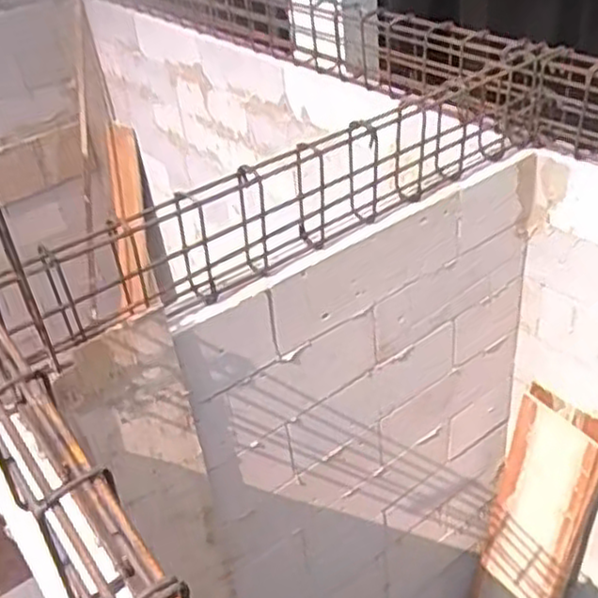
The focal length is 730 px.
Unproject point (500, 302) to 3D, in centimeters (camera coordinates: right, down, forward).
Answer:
(64.1, 1.1, 231.9)

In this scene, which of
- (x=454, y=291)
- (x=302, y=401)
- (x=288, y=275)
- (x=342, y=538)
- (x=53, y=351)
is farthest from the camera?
(x=342, y=538)

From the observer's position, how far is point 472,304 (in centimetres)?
222.8

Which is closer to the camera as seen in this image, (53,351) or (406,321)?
(53,351)

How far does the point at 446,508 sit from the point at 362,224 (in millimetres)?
1448

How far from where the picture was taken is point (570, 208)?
2.082 meters

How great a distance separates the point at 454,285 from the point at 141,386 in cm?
96.4

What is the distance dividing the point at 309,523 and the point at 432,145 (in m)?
1.155

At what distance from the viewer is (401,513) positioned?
8.489ft

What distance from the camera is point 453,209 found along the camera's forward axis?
1.903m

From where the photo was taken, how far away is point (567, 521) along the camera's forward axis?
2522 millimetres

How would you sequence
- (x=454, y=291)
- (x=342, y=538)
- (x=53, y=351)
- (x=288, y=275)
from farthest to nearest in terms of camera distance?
1. (x=342, y=538)
2. (x=454, y=291)
3. (x=288, y=275)
4. (x=53, y=351)

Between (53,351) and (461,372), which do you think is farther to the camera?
(461,372)

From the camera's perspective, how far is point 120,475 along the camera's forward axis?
1.621 m

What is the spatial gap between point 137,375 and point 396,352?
2.692 ft

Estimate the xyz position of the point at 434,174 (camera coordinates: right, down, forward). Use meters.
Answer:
(0.365, -0.335, 1.960)

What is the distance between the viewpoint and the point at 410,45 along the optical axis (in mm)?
2385

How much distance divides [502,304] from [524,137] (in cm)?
53.4

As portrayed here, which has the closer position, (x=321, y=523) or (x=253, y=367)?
(x=253, y=367)

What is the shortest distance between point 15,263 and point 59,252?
10.8 cm

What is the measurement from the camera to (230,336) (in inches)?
64.55

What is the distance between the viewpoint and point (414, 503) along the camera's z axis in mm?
2598

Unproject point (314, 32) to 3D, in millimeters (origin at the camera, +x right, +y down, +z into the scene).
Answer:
(60, -1025, 2809)
